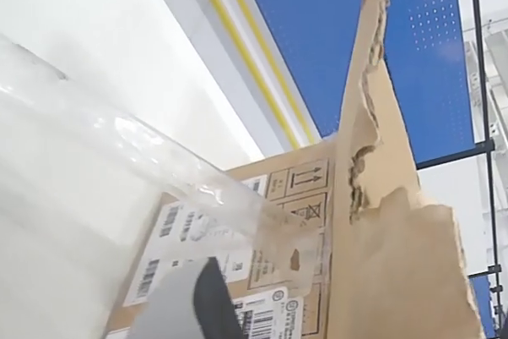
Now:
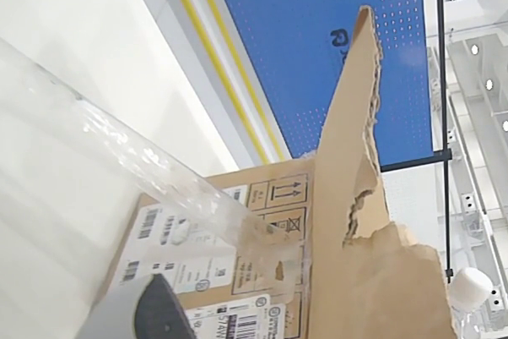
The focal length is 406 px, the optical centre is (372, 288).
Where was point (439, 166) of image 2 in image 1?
[481, 158]
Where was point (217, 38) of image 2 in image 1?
[253, 47]
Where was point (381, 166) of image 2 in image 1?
[419, 159]
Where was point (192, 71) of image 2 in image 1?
[231, 80]
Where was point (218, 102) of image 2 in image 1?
[256, 109]
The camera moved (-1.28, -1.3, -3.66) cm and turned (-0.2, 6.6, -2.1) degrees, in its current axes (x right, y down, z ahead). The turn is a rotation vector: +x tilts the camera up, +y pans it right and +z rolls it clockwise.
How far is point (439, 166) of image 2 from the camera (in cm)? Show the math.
Match in image 1: (481, 158)
Lens distortion: small
With the camera's turn undone = (481, 158) rotated by (0.2, -6.6, 2.1) degrees = (437, 163)
Shift in y = 163 − 166 = -3 px, too small to triangulate
Depth ≈ 285.2 cm
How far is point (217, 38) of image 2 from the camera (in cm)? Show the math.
Match in image 1: (253, 47)
Lens distortion: too large to triangulate
Depth ≈ 194.2 cm
